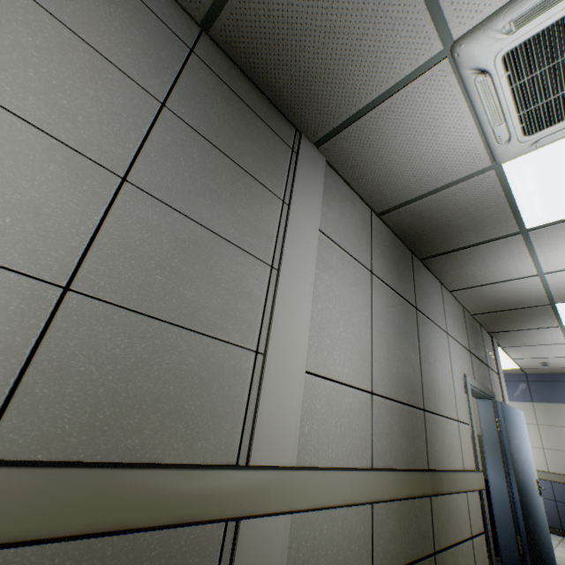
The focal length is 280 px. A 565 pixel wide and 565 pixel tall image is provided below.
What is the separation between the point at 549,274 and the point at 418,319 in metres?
1.78

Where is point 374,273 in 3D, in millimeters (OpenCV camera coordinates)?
(823, -83, 2521)

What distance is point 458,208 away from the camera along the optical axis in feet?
8.52

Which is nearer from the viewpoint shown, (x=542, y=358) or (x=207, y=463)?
(x=207, y=463)

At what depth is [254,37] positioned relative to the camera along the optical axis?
1.64 meters

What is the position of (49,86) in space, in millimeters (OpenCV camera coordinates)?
(-838, -708, 1018)

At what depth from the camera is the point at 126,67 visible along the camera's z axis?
1.25 m

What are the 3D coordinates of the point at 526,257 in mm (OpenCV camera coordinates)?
(2668, -275, 3088)

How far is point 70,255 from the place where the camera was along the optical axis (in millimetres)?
943

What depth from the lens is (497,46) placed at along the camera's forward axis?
1481mm

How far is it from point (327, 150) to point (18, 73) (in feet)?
5.99

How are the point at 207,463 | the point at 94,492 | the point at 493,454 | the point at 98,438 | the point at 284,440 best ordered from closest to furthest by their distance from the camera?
the point at 94,492
the point at 98,438
the point at 207,463
the point at 284,440
the point at 493,454

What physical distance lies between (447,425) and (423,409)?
0.58 m

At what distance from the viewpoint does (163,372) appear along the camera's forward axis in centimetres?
107

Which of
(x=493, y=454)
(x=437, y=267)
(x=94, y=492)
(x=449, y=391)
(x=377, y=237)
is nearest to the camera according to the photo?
(x=94, y=492)

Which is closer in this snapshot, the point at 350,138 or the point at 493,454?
the point at 350,138

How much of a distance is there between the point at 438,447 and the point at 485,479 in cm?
304

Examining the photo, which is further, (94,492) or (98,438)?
(98,438)

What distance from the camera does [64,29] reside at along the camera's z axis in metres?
1.10

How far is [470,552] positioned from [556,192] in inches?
128

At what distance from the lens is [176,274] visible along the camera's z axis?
1190 millimetres

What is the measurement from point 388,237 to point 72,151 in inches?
105

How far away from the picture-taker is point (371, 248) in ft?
8.49
